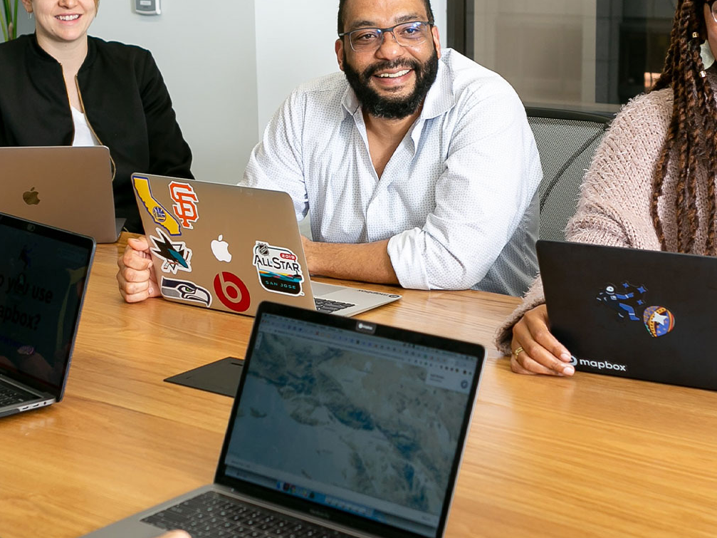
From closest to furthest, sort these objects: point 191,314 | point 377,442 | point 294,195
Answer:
point 377,442 → point 191,314 → point 294,195

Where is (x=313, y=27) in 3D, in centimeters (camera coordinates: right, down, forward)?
(-14, -76, 390)

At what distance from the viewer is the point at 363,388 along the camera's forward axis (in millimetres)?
1266

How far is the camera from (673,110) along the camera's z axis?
2.31 metres

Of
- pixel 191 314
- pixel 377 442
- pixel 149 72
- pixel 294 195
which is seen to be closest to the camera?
pixel 377 442

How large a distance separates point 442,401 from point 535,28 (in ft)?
10.1

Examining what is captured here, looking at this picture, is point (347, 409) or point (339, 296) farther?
point (339, 296)

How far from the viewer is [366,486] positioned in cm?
125

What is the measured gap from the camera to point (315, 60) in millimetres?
3921

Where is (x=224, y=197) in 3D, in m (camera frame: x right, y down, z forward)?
(-0.22, -0.12, 2.06)

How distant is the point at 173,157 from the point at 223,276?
145cm

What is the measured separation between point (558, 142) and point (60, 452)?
1.74 m

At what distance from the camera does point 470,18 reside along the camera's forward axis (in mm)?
4178

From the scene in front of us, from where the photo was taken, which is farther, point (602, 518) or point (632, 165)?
point (632, 165)

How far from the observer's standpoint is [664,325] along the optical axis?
1636 millimetres

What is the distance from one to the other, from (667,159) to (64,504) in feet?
4.46

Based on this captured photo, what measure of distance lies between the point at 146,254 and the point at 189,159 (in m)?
1.28

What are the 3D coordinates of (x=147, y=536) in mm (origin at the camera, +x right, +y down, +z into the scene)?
(-216, 274, 1272)

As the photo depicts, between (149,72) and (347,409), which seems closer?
(347,409)

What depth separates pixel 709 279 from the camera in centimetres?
158

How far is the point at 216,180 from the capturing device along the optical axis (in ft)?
13.7

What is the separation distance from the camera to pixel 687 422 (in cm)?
154

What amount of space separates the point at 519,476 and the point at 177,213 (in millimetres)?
964
